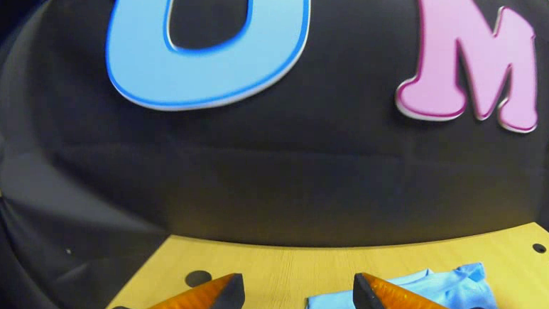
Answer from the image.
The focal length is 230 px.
The spot at (142, 185): how much farther than the spot at (204, 52), in cm? Roughly is fine.
Answer: 12 centimetres.
Tell me which of the wooden table at (275, 270) and the spot at (401, 111) is more distant from the lens.
Answer: The wooden table at (275, 270).
Farther one, the spot at (418, 136) or the spot at (204, 270)?
Answer: The spot at (204, 270).
camera to the spot at (472, 201) distance pls
Use cm. Roughly is fine.
Answer: 31 centimetres.
Tell me how far it is between the wooden table at (275, 270) and the spot at (401, 111). Use cm. Roughly is fine.
Answer: 38 centimetres.
The spot at (313, 283) — depth, in cm? Roughly is fine.
Answer: 34 centimetres.
